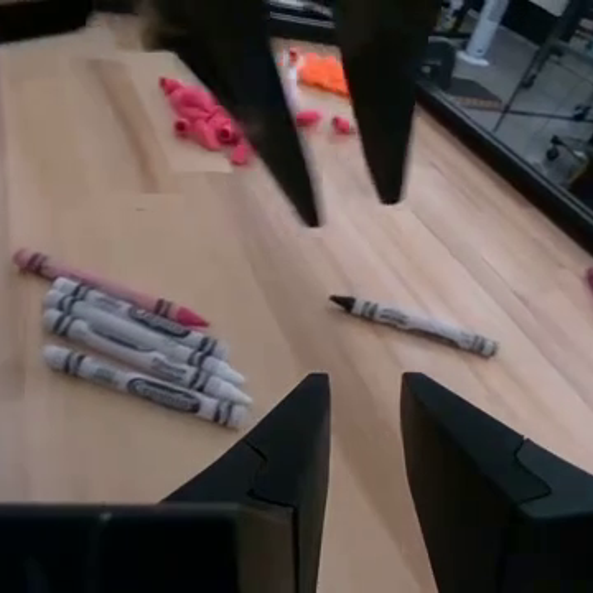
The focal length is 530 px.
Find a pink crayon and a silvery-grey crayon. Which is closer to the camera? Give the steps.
Pink crayon: pixel (35, 262), depth ~ 23.9 cm
Silvery-grey crayon: pixel (65, 361), depth ~ 20.3 cm
Compare the depths: 20.3 < 23.9
Closer: silvery-grey crayon
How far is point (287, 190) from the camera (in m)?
0.164
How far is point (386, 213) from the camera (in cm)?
37.3
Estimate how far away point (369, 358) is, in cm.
25.7
